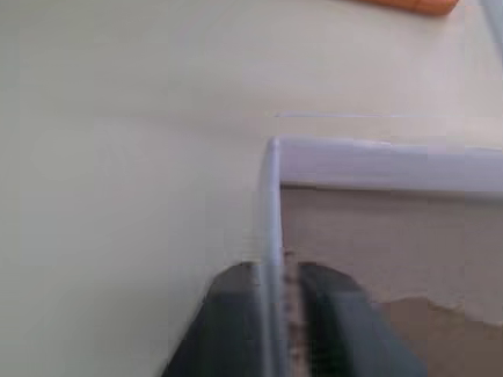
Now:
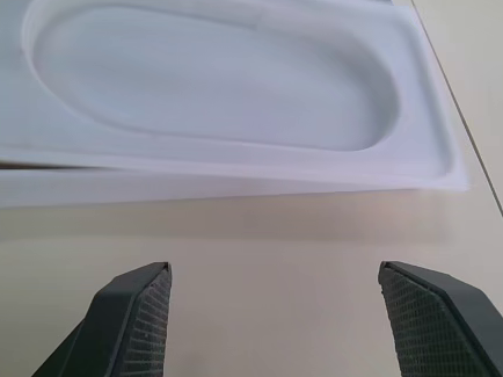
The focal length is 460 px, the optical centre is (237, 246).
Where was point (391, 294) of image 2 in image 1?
on the gripper
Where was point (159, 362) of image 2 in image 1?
on the gripper
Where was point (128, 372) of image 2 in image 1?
on the gripper
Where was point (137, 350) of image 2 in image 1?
on the gripper
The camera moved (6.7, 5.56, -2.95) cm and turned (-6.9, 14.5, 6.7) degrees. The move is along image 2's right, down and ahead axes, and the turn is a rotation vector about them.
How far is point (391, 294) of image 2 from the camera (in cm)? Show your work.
Same point in image 1: it moves with the camera, so can't triangulate
Depth ≈ 9.8 cm
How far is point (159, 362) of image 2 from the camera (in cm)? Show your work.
Same point in image 1: it moves with the camera, so can't triangulate
Depth ≈ 8.4 cm
